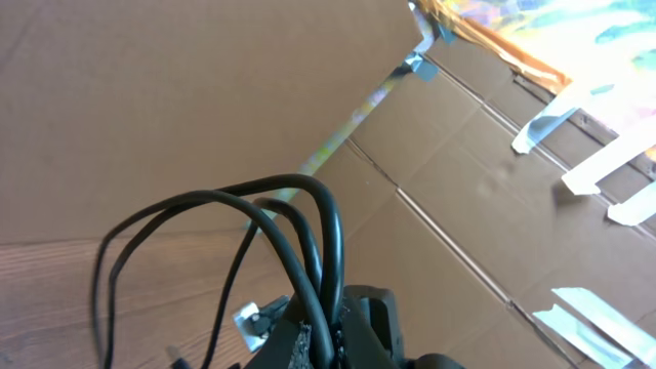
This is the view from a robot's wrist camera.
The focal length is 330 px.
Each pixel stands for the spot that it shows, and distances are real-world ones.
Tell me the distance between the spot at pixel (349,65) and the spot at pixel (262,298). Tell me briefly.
About 612 millimeters.

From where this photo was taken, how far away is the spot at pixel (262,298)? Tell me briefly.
About 860 millimeters.

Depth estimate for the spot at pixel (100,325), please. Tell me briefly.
527 millimeters from the camera.

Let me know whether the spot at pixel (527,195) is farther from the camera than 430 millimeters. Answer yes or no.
Yes

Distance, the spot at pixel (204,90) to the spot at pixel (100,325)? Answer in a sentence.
I get 412 millimeters.

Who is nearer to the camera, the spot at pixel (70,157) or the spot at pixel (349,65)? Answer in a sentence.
The spot at pixel (70,157) is in front.

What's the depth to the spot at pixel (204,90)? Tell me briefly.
Depth: 546 millimeters.

